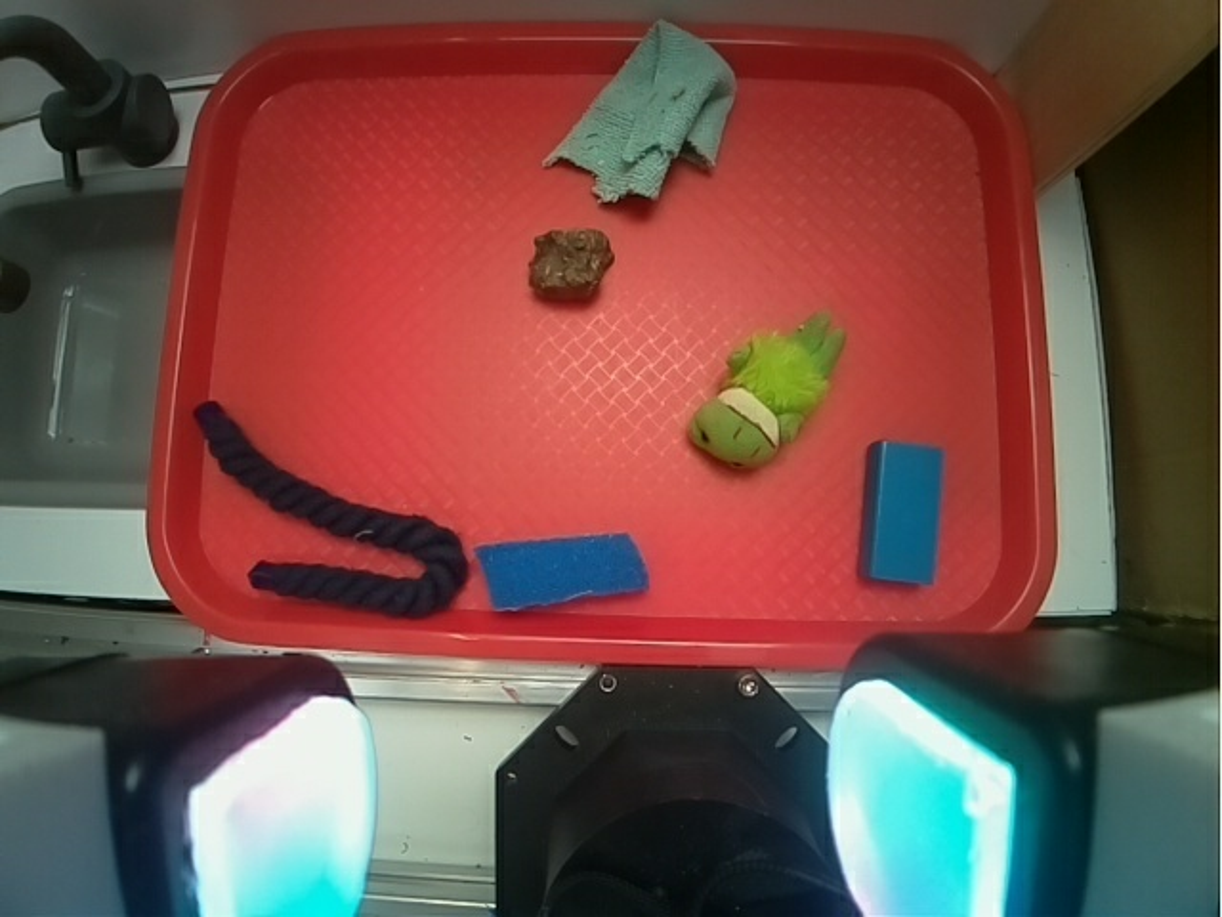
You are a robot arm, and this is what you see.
Which way does the blue rectangular block at column 902, row 509 travel if it's shoved outward, away from the photo's middle, left or right?
Right
If the brown lumpy rock and the dark faucet traded places, would the dark faucet then be on the right or left of the brown lumpy rock in the photo?
Right
Which way should a wrist camera swing, right or left, to re-center its view from the blue sponge to the blue rectangular block at column 902, row 509?
Right
If the dark faucet must end up exactly halfway across the photo, which way does it travel, right or left?
Right
Which image direction, right or left, takes a centred tool away from the grey sink at column 86, row 363?
Right
If one person said the green animal is left of the blue sponge and another said the blue sponge is left of the green animal, which claim would be right, the second claim or the first claim?
The second claim
